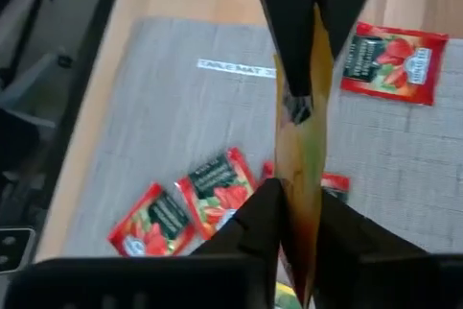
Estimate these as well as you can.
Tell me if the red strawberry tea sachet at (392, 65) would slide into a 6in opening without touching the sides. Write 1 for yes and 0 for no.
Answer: 1
